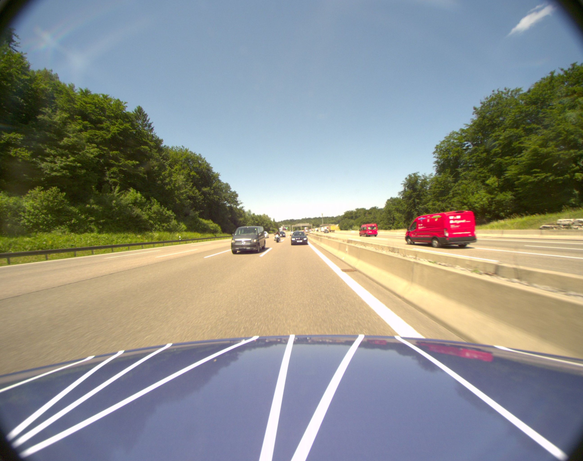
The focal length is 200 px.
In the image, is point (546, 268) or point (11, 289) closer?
point (11, 289)

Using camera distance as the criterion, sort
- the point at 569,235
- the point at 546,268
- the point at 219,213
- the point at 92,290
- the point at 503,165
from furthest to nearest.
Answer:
1. the point at 219,213
2. the point at 503,165
3. the point at 569,235
4. the point at 546,268
5. the point at 92,290

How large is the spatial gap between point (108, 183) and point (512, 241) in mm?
46317

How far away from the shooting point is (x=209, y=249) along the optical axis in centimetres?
2035

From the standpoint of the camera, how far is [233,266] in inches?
386

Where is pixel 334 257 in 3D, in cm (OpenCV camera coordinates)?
(234, 139, 1145)

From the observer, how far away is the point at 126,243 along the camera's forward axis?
25694 millimetres

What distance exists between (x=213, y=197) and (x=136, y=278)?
206 ft

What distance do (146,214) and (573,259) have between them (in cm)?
4386

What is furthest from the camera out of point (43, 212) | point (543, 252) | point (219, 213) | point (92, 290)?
point (219, 213)

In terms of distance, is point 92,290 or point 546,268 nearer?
point 92,290

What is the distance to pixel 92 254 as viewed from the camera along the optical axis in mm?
18557

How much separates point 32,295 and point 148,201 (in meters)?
35.1

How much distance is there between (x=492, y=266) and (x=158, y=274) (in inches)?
526

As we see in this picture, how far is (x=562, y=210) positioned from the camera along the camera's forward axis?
87.1 ft

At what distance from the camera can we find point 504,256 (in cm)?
1046

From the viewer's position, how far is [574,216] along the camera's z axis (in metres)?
21.5

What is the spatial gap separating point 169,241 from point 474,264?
3253cm

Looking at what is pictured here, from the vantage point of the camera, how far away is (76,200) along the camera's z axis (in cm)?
2459

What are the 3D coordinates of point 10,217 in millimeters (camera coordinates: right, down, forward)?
(-24147, -1305, 17534)

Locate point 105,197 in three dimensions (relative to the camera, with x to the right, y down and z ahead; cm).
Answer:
(-2648, -504, 2903)

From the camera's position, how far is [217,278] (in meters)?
7.38

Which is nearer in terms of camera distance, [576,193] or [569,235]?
[569,235]
